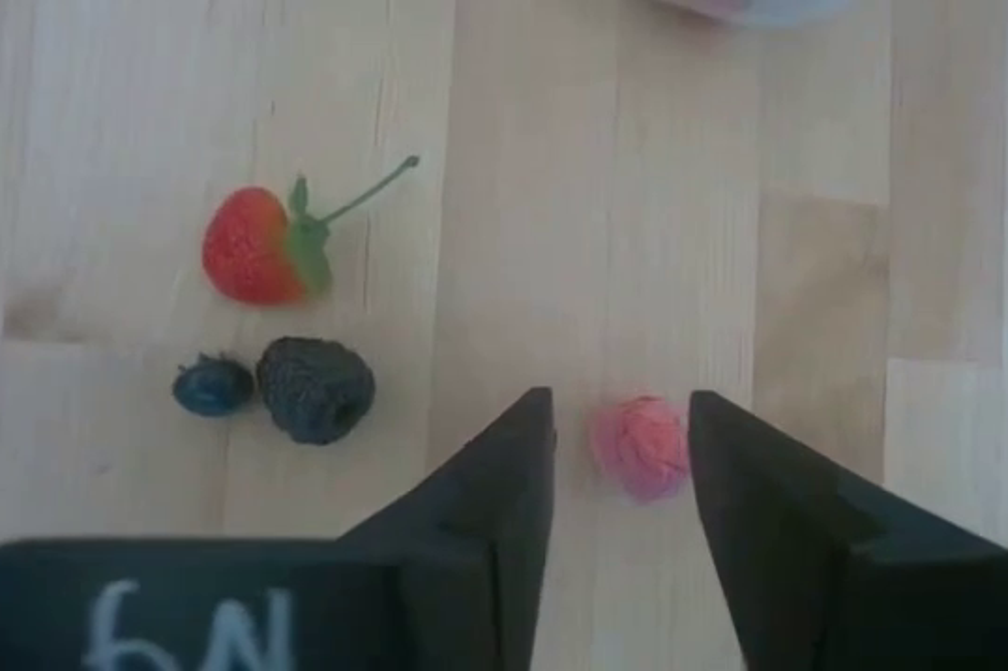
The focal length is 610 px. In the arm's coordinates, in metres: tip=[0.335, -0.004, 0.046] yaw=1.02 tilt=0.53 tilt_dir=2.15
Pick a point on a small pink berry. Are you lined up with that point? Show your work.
Small pink berry: pixel (639, 448)
Going straight down, the gripper lands at: (544, 425)
Gap right in the image ~ 0.023 m
Gap up in the image ~ -0.006 m
Image right, in the arm's axes = (cos(yaw), sin(yaw)) = (cos(1.02), sin(1.02)) = (0.523, 0.852)
Image up, in the arm's axes = (-sin(yaw), cos(yaw)) = (-0.852, 0.523)
Move = gap right * image right + gap up * image up = 0.023 * (0.523, 0.852) + (-0.006) * (-0.852, 0.523) = (0.017, 0.016) m
Goal = tip + move = (0.335, -0.004) + (0.017, 0.016) = (0.352, 0.012) m
Length of the move = sqrt(0.017**2 + 0.016**2) = 0.023 m
Lined up (within 0.02 m)? 0.023 >= 0.02, so no
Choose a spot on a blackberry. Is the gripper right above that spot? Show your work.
Blackberry: pixel (313, 387)
Going straight down, the gripper lands at: (544, 425)
Gap right in the image ~ -0.057 m
Gap up in the image ~ 0.008 m
Image right, in the arm's axes = (cos(yaw), sin(yaw)) = (cos(1.02), sin(1.02)) = (0.523, 0.852)
Image up, in the arm's axes = (-sin(yaw), cos(yaw)) = (-0.852, 0.523)
Move = gap right * image right + gap up * image up = -0.057 * (0.523, 0.852) + 0.008 * (-0.852, 0.523) = (-0.037, -0.044) m
Goal = tip + move = (0.335, -0.004) + (-0.037, -0.044) = (0.298, -0.048) m
Length of the move = sqrt((-0.037)**2 + (-0.044)**2) = 0.057 m
Lined up (within 0.02 m)? 0.057 >= 0.02, so no
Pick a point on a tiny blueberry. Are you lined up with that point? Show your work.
Tiny blueberry: pixel (212, 387)
Going straight down, the gripper lands at: (544, 425)
Gap right in the image ~ -0.079 m
Gap up in the image ~ 0.008 m
Image right, in the arm's axes = (cos(yaw), sin(yaw)) = (cos(1.02), sin(1.02)) = (0.523, 0.852)
Image up, in the arm's axes = (-sin(yaw), cos(yaw)) = (-0.852, 0.523)
Move = gap right * image right + gap up * image up = -0.079 * (0.523, 0.852) + 0.008 * (-0.852, 0.523) = (-0.048, -0.063) m
Goal = tip + move = (0.335, -0.004) + (-0.048, -0.063) = (0.287, -0.067) m
Length of the move = sqrt((-0.048)**2 + (-0.063)**2) = 0.079 m
Lined up (within 0.02 m)? 0.079 >= 0.02, so no
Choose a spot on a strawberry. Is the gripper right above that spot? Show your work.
Strawberry: pixel (257, 248)
Going straight down, the gripper lands at: (544, 425)
Gap right in the image ~ -0.070 m
Gap up in the image ~ 0.039 m
Image right, in the arm's axes = (cos(yaw), sin(yaw)) = (cos(1.02), sin(1.02)) = (0.523, 0.852)
Image up, in the arm's axes = (-sin(yaw), cos(yaw)) = (-0.852, 0.523)
Move = gap right * image right + gap up * image up = -0.070 * (0.523, 0.852) + 0.039 * (-0.852, 0.523) = (-0.070, -0.039) m
Goal = tip + move = (0.335, -0.004) + (-0.070, -0.039) = (0.265, -0.043) m
Length of the move = sqrt((-0.070)**2 + (-0.039)**2) = 0.080 m
Lined up (within 0.02 m)? 0.080 >= 0.02, so no
